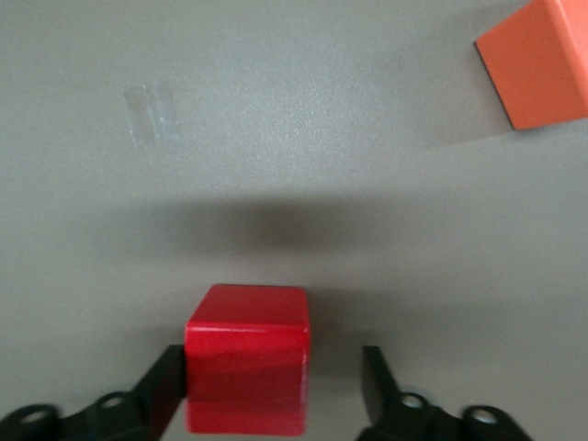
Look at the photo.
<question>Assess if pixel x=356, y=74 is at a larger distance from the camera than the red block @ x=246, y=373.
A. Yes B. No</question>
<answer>A</answer>
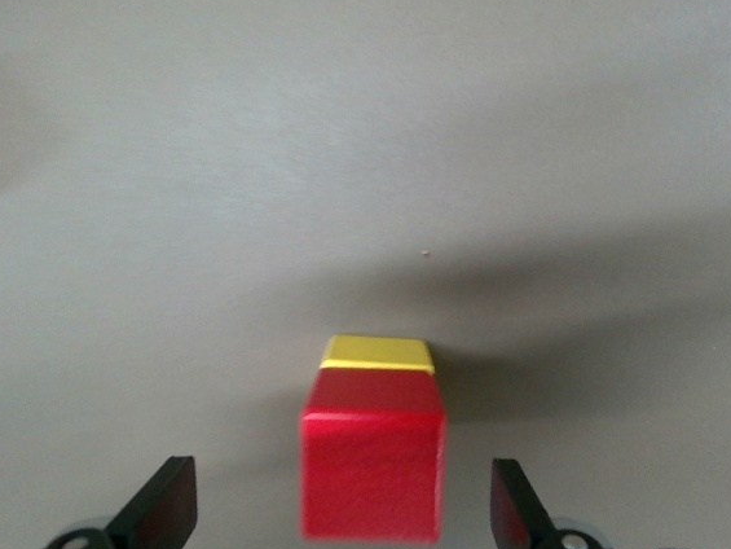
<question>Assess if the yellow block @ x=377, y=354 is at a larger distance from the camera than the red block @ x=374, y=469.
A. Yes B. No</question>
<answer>A</answer>
